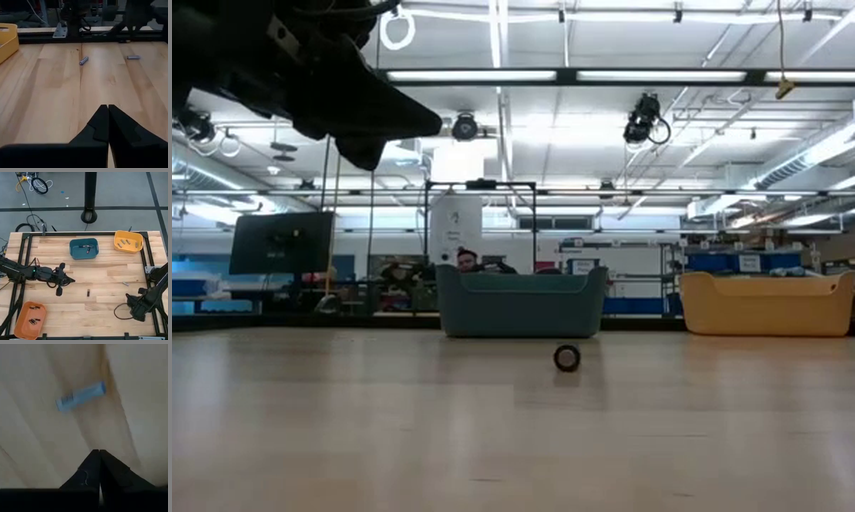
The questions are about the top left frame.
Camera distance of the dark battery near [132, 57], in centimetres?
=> about 47.9 centimetres
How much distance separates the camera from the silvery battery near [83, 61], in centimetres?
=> about 46.1 centimetres
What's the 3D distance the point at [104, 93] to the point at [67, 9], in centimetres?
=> about 34.7 centimetres
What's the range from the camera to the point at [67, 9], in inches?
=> about 20.8 inches
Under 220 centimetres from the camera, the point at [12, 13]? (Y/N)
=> N
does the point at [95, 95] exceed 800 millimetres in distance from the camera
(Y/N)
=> N
